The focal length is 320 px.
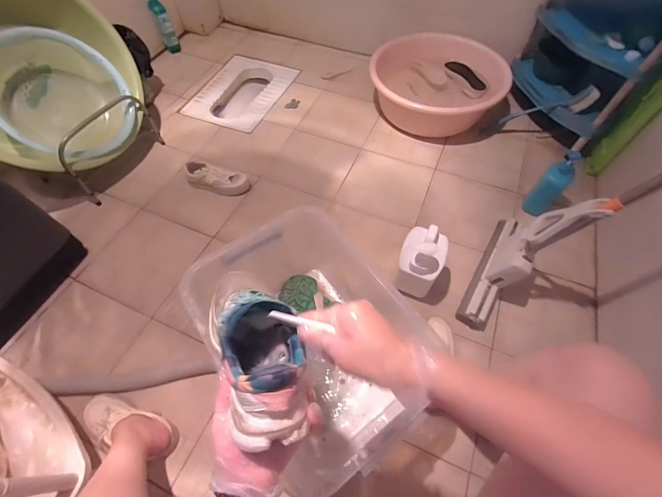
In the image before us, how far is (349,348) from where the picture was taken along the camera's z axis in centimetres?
28.2

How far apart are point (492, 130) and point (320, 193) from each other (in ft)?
2.407

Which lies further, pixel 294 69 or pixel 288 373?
pixel 294 69

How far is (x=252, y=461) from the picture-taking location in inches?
13.18

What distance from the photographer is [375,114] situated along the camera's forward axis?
1332mm

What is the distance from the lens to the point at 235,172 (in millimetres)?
1141

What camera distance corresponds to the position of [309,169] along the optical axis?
1188 millimetres

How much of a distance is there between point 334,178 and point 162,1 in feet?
3.864

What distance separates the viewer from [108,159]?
1126 millimetres

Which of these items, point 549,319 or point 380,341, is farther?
point 549,319

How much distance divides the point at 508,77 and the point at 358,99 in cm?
58.6

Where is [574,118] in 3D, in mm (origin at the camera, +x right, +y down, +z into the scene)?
(875, -467, 1137)

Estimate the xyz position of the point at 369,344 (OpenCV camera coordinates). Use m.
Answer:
(0.034, 0.084, 0.279)

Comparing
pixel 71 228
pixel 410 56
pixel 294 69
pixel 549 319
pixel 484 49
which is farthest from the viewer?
pixel 294 69

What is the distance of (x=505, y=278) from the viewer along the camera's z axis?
0.817m

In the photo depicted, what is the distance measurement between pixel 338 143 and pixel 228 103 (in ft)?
2.124

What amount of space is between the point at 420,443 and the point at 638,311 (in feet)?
2.024

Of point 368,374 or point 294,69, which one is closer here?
point 368,374

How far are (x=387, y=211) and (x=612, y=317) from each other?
694 mm

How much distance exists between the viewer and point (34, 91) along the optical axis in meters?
1.060

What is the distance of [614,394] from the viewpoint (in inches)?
15.07

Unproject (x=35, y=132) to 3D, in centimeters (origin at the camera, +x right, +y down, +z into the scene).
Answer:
(-103.1, -40.3, 110.1)

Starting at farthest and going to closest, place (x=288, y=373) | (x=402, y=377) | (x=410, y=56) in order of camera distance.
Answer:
1. (x=410, y=56)
2. (x=288, y=373)
3. (x=402, y=377)
